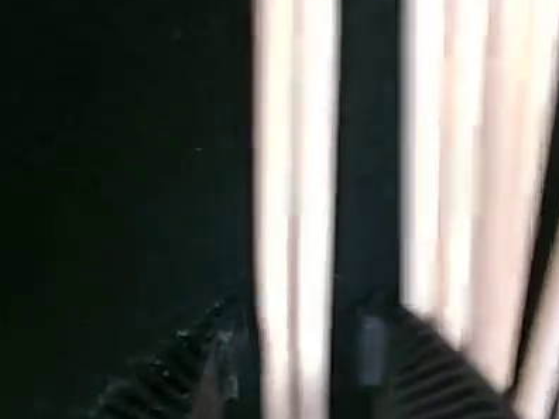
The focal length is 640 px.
The depth of the point at (99,179) is 12 centimeters.
Measured point to point, the point at (99,179) and the point at (62,0) are 3 centimeters apart.
The point at (404,153) sits 12 centimeters from the camera.
From where the picture was taken, the point at (124,169) is about 12 centimeters away.
The range from the camera to the point at (155,100) is 11 centimeters.
